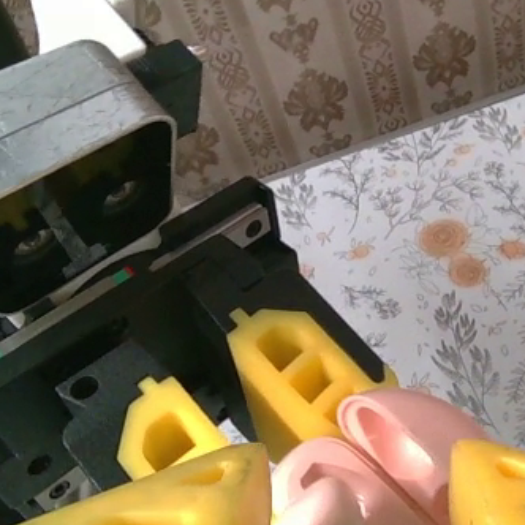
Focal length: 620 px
Input: Trimming the image upward from its lower edge, which of the earbud at (331, 506) or the open lid is the last to be trimmed off?
Output: the open lid
Input: To help someone find the earbud at (331, 506), should I tell them to look right of the open lid in the image?
Output: no
Input: Tapping the open lid on its right edge sends it which way, toward the centre or away from the centre of the image?
Output: toward the centre
